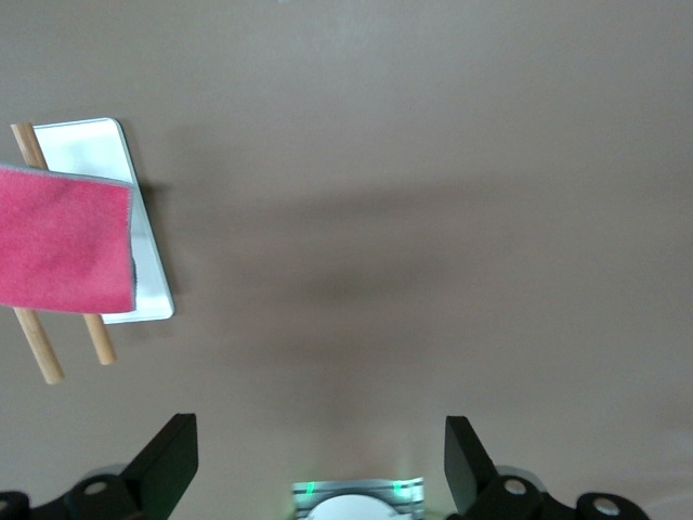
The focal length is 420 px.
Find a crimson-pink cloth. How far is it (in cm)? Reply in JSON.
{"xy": [66, 259], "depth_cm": 38.4}
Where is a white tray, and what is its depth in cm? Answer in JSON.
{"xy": [90, 146], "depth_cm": 45.6}
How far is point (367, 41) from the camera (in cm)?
41.7
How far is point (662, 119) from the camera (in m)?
0.434
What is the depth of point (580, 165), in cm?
45.2
